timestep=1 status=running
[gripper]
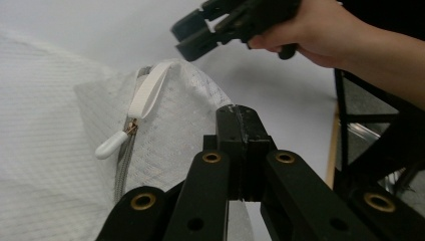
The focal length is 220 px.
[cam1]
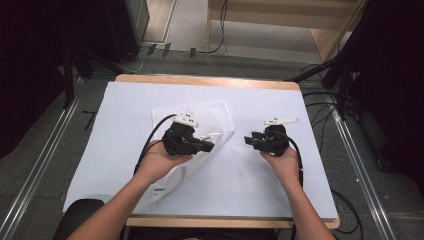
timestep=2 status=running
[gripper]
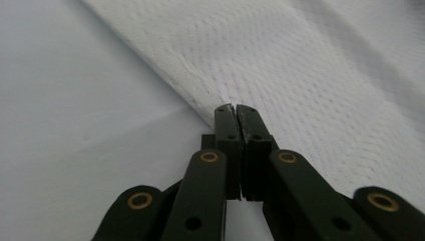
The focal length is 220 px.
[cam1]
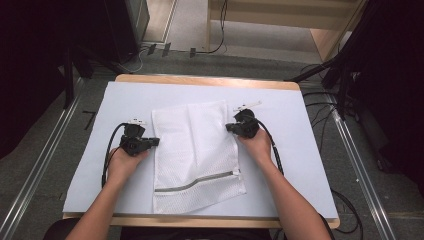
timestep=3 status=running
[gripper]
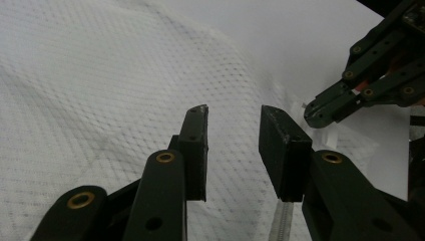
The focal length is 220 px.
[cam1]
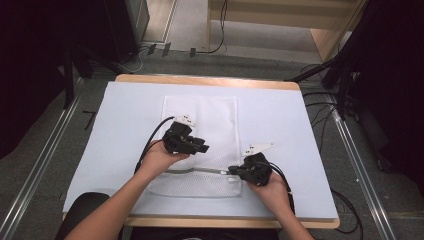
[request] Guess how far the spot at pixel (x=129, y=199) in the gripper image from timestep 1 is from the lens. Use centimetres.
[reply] 6.0 centimeters.
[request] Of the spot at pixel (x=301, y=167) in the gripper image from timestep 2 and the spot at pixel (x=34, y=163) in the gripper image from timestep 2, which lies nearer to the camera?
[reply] The spot at pixel (x=301, y=167) in the gripper image from timestep 2 is nearer the lens.
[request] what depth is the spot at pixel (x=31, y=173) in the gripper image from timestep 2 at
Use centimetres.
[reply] Somewhere near 9.0 centimeters.
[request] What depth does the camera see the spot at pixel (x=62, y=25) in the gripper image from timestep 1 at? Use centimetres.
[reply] Around 28.2 centimeters.
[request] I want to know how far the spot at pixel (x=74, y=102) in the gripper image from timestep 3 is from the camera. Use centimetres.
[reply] I'd estimate 16.0 centimeters.
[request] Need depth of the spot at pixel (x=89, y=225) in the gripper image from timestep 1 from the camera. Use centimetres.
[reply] About 18.1 centimeters from the camera.
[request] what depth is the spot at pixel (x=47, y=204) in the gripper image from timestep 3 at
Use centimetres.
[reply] 13.0 centimeters from the camera.
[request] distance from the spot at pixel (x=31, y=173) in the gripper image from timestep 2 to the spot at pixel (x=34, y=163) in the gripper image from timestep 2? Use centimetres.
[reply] Roughly 0.4 centimeters.
